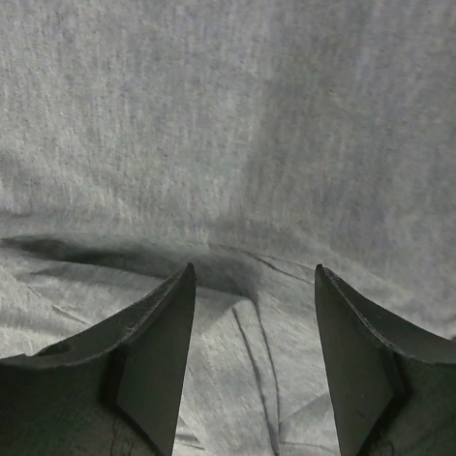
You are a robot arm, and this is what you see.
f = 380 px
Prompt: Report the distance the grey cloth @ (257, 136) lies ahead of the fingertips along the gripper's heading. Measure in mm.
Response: 39 millimetres.

